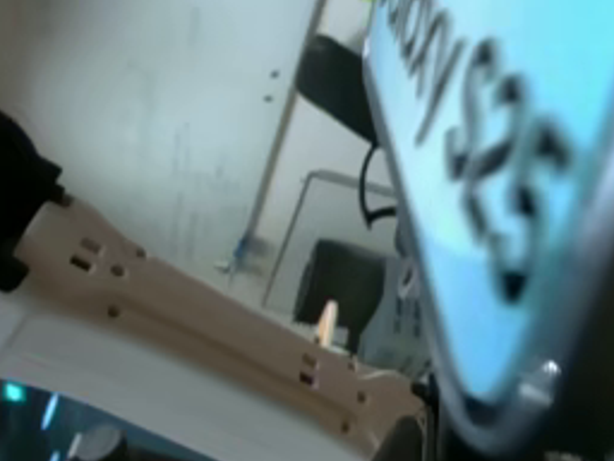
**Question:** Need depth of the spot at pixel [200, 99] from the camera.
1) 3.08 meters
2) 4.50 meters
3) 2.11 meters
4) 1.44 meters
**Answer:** 1

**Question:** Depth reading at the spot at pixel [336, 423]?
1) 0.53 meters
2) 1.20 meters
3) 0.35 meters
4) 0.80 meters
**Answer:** 3

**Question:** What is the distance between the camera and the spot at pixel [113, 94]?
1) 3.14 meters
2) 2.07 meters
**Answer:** 1

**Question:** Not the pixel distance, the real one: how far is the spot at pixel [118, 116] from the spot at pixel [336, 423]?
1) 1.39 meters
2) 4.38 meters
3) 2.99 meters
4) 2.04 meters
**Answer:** 3

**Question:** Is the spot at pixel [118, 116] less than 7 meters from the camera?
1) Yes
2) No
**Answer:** 1

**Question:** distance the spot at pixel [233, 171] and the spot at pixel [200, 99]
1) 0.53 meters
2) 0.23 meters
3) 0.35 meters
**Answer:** 3

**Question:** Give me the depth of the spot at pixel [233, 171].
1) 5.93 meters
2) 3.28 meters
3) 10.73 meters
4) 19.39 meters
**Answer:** 2

